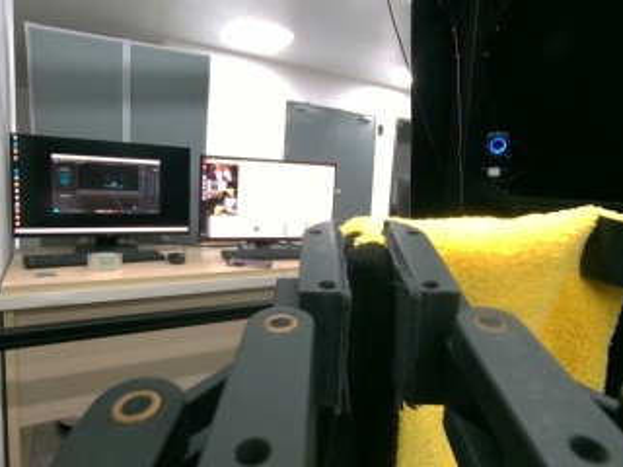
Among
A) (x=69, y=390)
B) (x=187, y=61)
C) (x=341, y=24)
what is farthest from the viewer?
(x=341, y=24)

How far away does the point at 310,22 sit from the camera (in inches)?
156.32

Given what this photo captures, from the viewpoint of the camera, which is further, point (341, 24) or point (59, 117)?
point (341, 24)

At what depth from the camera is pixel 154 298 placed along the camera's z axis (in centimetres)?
132.1

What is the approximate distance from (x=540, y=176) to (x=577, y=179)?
0.127m

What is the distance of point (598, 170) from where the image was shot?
1237mm

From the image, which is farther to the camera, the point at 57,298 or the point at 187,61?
the point at 187,61

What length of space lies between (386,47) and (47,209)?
414.1cm

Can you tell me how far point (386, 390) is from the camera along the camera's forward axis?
8.7cm

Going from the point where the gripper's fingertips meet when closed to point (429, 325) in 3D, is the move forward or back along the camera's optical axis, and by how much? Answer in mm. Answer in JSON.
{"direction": "back", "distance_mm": 43}

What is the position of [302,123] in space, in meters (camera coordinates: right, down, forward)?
(-0.104, -1.332, 5.127)

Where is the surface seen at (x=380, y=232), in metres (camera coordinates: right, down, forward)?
(0.016, 0.000, 0.100)

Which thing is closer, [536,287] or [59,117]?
[536,287]

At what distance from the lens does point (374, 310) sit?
85 millimetres

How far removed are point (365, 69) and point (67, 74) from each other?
4.102 metres

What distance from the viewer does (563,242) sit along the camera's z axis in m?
0.150

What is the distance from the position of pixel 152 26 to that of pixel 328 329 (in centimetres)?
435.3

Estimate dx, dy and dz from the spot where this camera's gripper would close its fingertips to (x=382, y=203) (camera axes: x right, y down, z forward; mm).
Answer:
(997, -433, 5867)

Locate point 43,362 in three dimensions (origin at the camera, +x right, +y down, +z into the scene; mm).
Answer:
(-779, 378, 1233)

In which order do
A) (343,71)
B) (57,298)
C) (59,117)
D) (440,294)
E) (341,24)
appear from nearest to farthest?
(440,294) < (57,298) < (59,117) < (341,24) < (343,71)

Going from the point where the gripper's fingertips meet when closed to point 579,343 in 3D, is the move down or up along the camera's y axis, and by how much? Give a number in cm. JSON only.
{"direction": "down", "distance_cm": 3.5}

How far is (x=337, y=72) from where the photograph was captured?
5.232 metres

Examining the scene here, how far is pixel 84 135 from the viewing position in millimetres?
1760

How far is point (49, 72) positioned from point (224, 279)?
1.099 m

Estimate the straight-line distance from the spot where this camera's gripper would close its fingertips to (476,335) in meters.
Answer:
0.055

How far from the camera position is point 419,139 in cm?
143.6

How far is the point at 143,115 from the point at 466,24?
4.378ft
